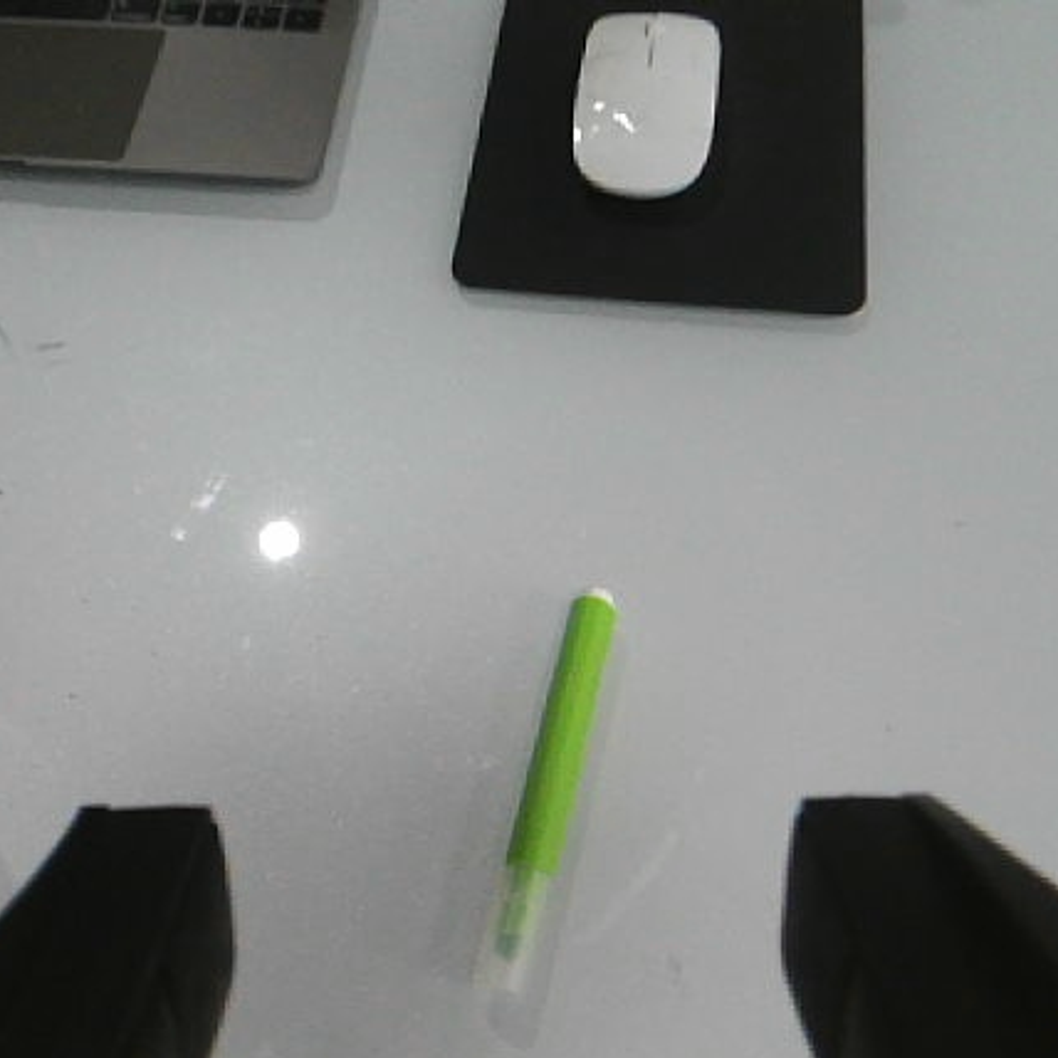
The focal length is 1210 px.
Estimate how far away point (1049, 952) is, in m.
0.083
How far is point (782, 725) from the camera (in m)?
0.396
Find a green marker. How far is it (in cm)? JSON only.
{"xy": [589, 631], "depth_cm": 40.1}
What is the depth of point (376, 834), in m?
0.384
